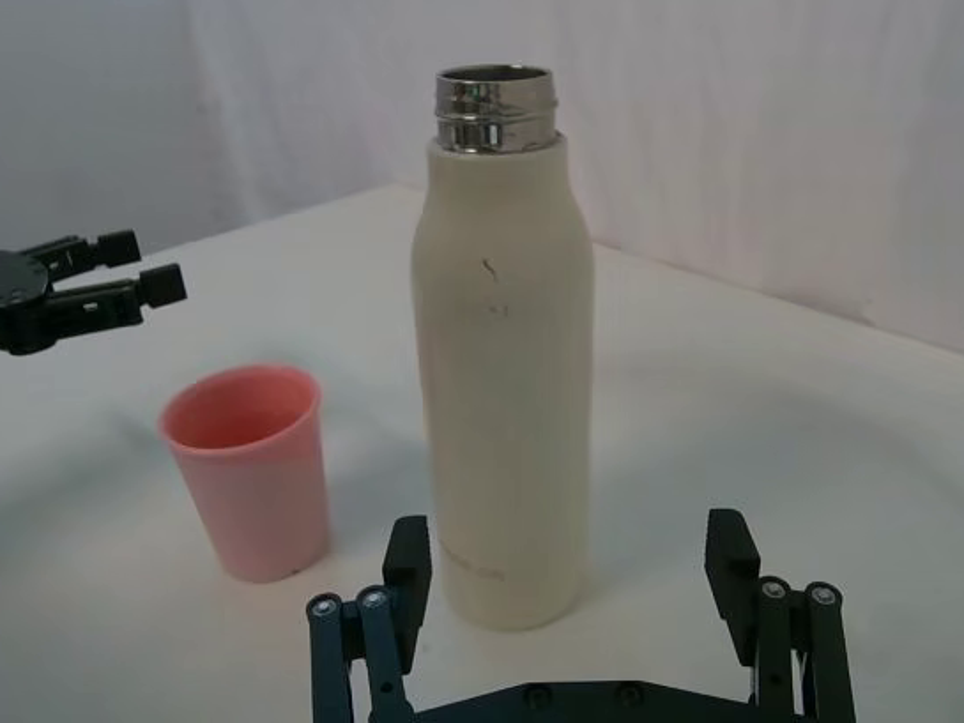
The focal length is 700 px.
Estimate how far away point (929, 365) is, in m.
0.491
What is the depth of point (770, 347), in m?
0.514
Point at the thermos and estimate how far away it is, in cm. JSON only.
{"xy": [501, 386], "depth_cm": 24.0}
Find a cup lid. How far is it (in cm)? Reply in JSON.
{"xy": [248, 465], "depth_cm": 28.4}
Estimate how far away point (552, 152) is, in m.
0.222
